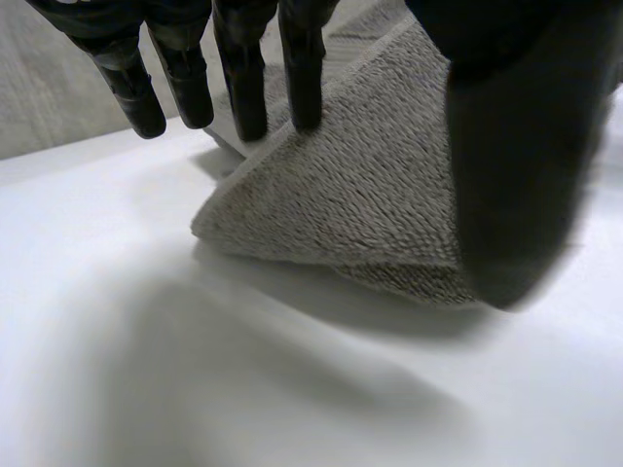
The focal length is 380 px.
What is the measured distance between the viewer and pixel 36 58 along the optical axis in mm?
517

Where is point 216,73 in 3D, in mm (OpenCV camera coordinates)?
(-175, -299, 696)

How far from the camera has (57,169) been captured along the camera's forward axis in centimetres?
48.5

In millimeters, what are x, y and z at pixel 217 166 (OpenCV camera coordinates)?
(-119, -88, 481)

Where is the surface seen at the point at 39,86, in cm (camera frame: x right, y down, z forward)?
(-38.0, -21.0, 52.7)

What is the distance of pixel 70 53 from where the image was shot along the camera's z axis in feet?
1.77

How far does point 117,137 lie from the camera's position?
583mm

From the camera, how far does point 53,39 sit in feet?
1.72

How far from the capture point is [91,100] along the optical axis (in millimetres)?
575

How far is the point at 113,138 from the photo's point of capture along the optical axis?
579 millimetres

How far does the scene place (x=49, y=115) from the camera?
544 mm

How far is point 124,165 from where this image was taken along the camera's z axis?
0.49m
